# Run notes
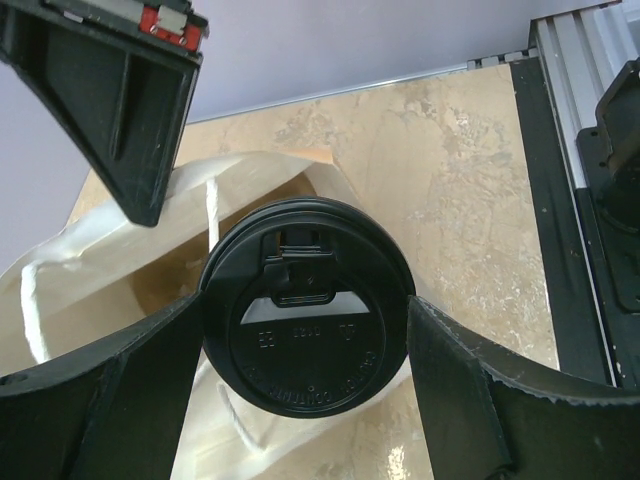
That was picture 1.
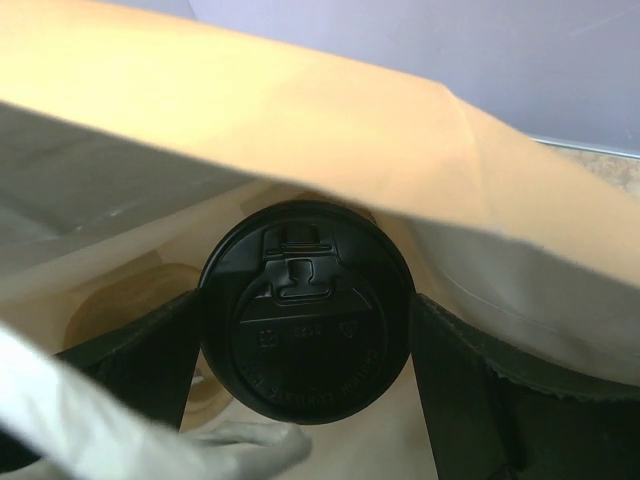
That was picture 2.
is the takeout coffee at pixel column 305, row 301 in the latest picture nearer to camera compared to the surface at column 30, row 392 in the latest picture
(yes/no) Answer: no
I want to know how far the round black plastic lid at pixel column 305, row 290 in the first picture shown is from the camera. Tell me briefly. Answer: About 14.2 centimetres from the camera.
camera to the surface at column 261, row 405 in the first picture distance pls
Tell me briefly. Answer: It's about 14.9 centimetres away.
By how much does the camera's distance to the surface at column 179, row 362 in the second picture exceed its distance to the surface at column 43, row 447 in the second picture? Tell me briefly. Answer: My estimate is 5.9 centimetres.
